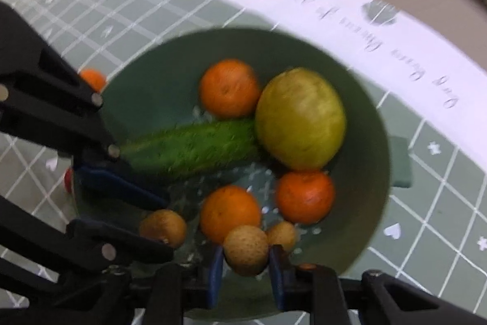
[request] Seen from the camera, does reaching the large yellow-green fruit at [300, 110] from its left put the hand between the cucumber and the large yellow-green fruit at [300, 110]?
[reply] yes
[request] If this photo were flipped top-to-bottom, would the cucumber be to the left or right of the large yellow-green fruit at [300, 110]?
[reply] left
